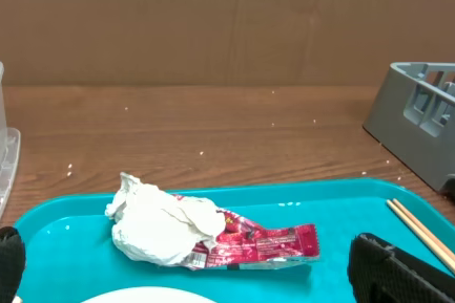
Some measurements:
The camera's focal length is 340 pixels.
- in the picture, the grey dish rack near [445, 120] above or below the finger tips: Above.
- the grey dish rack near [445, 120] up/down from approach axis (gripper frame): 101 millimetres down.
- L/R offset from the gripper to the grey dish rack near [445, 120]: 310 millimetres to the right.
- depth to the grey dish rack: 408 millimetres.
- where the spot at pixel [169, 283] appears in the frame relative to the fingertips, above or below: Below.
